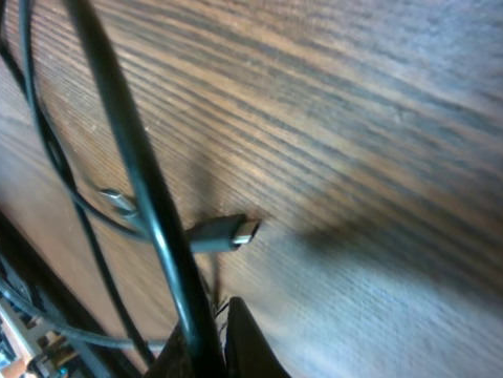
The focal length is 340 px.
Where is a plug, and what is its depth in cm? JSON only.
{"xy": [218, 235], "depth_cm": 12.0}
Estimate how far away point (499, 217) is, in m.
0.064
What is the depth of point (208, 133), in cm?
10.9
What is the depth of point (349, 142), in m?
0.078
